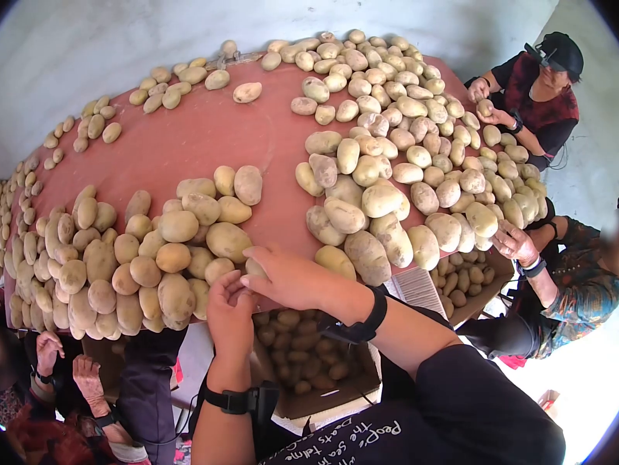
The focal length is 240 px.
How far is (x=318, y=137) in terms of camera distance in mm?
442

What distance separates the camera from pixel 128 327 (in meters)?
0.290

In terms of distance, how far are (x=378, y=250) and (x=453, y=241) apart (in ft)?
0.570

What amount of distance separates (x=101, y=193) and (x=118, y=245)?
253mm

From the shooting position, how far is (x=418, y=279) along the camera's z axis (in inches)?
24.62

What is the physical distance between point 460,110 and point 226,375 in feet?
2.625

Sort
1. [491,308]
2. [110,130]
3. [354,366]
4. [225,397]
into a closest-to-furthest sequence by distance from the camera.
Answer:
[225,397], [110,130], [354,366], [491,308]

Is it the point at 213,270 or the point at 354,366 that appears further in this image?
the point at 354,366

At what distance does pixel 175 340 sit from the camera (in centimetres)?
52.4

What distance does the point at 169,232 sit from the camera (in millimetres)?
329

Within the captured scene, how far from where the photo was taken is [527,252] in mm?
364

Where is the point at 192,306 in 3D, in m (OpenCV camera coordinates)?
(-0.185, 0.119, 0.334)

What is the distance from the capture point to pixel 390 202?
385mm

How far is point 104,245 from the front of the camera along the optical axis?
1.029 feet

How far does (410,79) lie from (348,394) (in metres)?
0.875

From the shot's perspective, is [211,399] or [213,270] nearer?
[211,399]

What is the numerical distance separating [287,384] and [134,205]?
614 mm

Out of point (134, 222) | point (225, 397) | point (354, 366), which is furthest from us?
point (354, 366)

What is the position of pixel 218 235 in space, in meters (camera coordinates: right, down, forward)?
(-0.151, 0.005, 0.379)

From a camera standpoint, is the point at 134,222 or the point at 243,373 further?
the point at 134,222

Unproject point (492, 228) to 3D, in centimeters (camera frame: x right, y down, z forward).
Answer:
(38.3, -0.6, 38.9)

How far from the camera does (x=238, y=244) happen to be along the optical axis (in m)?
0.382

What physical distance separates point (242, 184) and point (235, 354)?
28.4cm
